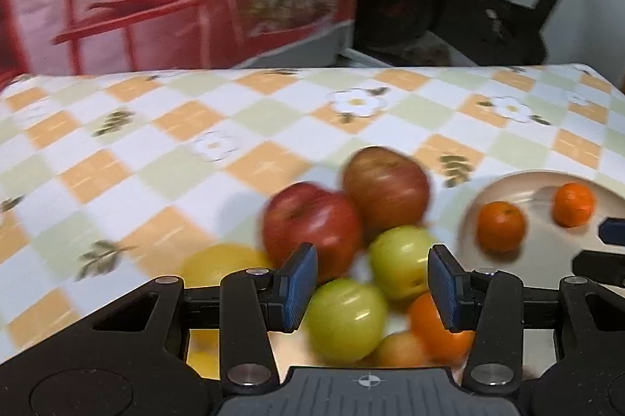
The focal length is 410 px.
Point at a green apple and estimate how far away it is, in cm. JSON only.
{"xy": [398, 254], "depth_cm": 23.5}
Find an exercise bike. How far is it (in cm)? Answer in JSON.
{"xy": [404, 0], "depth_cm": 133.8}
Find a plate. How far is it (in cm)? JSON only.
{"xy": [548, 249], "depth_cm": 29.4}
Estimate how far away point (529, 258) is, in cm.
28.6
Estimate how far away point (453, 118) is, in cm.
43.3
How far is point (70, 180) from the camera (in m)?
0.292
